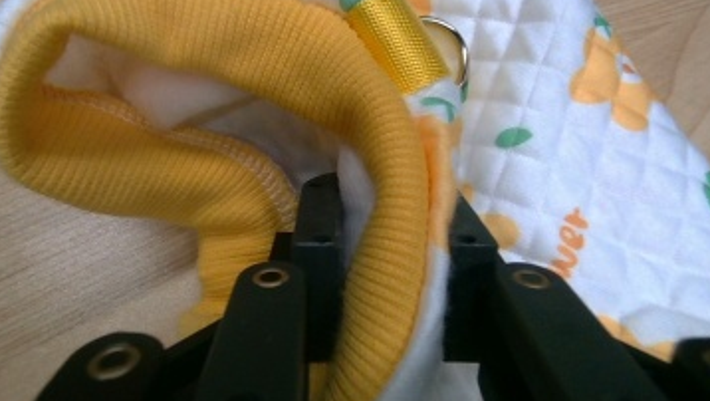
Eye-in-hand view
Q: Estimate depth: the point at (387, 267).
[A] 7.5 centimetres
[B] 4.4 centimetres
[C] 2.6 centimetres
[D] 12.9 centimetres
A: A
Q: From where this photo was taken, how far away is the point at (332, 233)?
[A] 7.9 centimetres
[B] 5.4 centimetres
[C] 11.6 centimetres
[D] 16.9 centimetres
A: A
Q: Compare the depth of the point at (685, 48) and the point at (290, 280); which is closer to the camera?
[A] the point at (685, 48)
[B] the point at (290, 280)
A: B
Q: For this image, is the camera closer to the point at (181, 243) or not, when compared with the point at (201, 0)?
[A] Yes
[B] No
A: B
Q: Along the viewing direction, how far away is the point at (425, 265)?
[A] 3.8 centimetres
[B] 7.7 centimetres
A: B
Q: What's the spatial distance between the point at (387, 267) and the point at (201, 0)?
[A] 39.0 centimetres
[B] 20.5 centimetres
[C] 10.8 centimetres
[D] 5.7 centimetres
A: D
